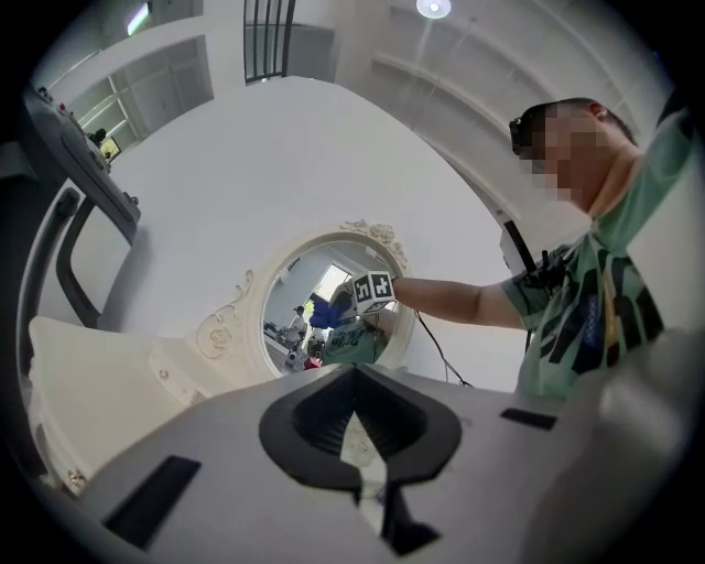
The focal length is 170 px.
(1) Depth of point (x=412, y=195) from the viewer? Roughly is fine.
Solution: 0.80 meters.
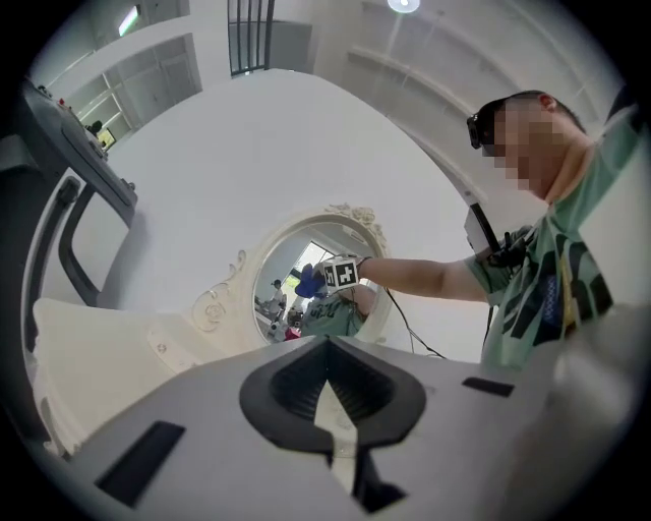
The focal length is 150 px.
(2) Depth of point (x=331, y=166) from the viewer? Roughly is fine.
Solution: 0.70 meters.
